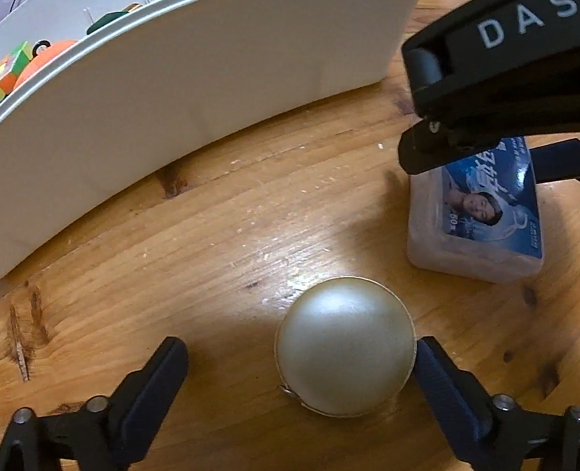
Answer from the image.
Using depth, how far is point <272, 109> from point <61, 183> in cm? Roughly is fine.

10

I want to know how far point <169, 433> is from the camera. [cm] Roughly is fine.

10

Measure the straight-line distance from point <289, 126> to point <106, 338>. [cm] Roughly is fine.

14

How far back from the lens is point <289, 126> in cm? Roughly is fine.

15

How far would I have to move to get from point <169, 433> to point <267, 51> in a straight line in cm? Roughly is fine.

16

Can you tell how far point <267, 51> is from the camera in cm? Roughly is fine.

10

